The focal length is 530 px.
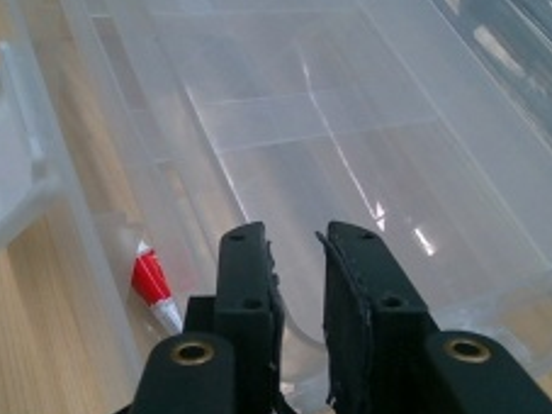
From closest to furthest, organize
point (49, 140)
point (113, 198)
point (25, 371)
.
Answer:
point (49, 140) < point (25, 371) < point (113, 198)

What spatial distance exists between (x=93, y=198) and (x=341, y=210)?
0.495 feet

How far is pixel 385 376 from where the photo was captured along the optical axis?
0.077 metres

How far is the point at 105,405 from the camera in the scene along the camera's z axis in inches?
9.03

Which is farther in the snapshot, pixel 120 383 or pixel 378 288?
pixel 120 383

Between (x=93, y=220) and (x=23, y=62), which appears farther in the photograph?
(x=23, y=62)

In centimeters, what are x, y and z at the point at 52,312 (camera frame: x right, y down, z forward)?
(-10.7, 5.1, 24.6)

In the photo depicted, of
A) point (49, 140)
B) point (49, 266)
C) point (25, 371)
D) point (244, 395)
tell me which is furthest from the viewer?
point (49, 266)

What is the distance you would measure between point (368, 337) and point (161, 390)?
0.031 meters

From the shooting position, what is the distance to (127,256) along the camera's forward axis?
0.843 feet

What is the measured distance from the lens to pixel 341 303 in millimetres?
90

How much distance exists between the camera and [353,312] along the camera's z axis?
0.082m

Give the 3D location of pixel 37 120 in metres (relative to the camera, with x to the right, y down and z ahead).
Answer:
(-0.085, -0.031, 0.185)

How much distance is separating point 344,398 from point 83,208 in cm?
11.4

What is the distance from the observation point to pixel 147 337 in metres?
0.253

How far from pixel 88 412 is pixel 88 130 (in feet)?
0.552

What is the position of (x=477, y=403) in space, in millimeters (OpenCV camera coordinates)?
(23, 22, 59)

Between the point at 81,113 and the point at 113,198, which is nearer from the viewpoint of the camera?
the point at 113,198

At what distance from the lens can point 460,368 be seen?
0.066 meters

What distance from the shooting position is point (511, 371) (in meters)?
0.065

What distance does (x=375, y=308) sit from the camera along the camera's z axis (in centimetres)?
7.7

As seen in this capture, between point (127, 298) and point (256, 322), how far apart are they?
0.199 meters

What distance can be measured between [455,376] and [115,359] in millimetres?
210
